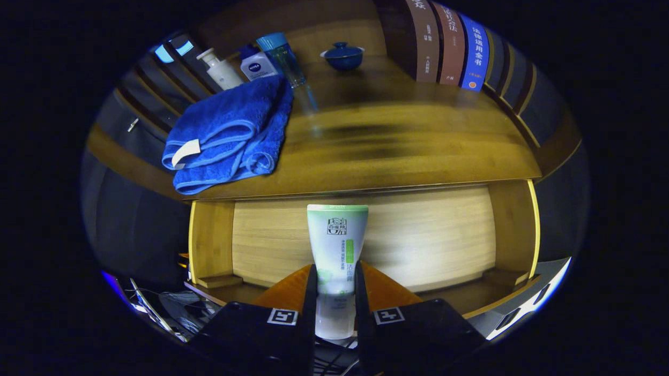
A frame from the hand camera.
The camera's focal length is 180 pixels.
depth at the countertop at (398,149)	16 centimeters
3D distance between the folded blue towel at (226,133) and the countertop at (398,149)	19 centimeters
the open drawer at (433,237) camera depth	22 centimeters
